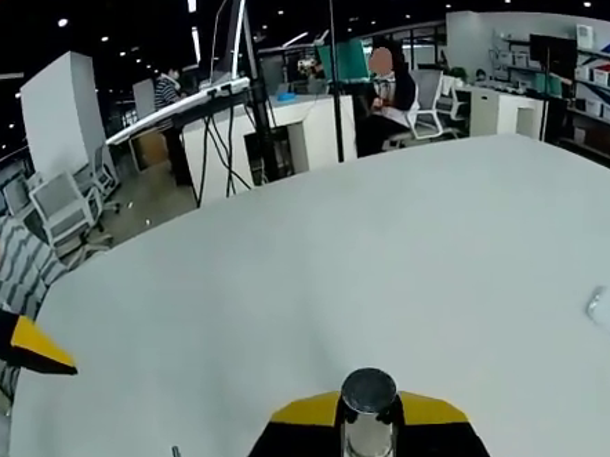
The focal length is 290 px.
I'd like the distance from the camera to the surface at (541, 343). Answer in mm.

142 mm.

Distance between the surface at (387, 221) and the surface at (384, 417) please
Answer in mm.

251 mm.

For this image, determine the depth of the surface at (577, 151). Answer in mm.

3002 mm.

So is the surface at (454, 318) further from the camera than 80 mm, would you say? (Y/N)

Y.

Range to the surface at (498, 50), in mm?

3659 mm.

Between the surface at (443, 170) and the surface at (384, 417), which is further from where the shot was taken?

The surface at (443, 170).

does the surface at (387, 221) sit further than 100 mm away from the lens
(Y/N)

Y.

